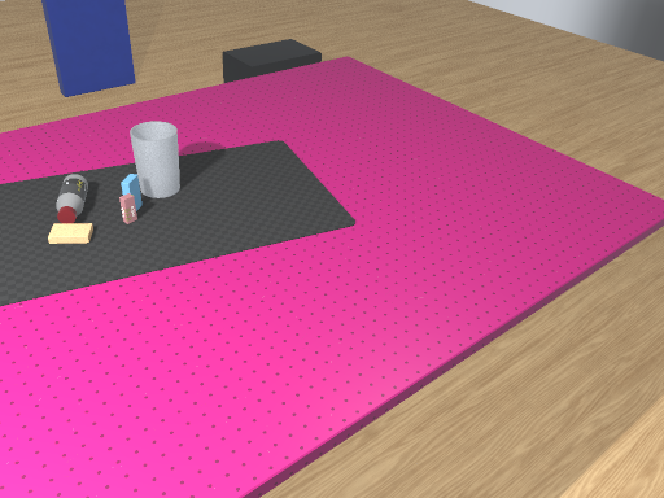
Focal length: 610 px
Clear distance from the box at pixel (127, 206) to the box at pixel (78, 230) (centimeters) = 5.3
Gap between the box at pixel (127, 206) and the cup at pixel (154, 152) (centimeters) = 7.1
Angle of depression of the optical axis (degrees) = 36
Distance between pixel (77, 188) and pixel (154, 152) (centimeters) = 15.6
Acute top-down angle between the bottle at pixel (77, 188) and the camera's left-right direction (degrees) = 79
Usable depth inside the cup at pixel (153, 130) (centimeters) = 11.7
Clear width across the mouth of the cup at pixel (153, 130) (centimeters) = 8.0
